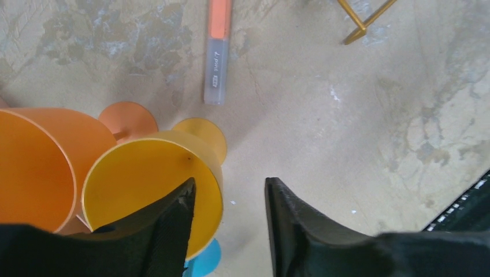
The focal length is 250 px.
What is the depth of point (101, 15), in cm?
27.5
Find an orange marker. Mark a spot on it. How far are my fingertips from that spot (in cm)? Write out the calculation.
Where the fingertips would meet: at (235, 182), depth ≈ 14.8 cm
Orange marker: at (215, 48), depth ≈ 27.4 cm
Ahead = object depth − fingertip depth = 27.4 − 14.8 = 12.6 cm
Right of the fingertips ≈ -2.9 cm
Down from the fingertips ≈ -12.7 cm
Total distance = √(ahead² + right² + down²) = √(12.6² + (-2.9)² + (-12.7)²) = 18.1 cm
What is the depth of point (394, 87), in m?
0.31
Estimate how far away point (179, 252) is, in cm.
10.5
